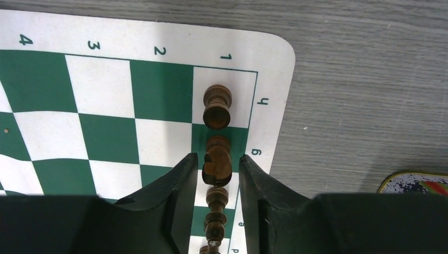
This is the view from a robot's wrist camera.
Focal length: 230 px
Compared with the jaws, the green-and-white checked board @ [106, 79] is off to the left.
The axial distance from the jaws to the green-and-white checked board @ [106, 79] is 2.9 centimetres.
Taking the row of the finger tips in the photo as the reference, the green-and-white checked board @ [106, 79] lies above it.
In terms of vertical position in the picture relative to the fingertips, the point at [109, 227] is further down.
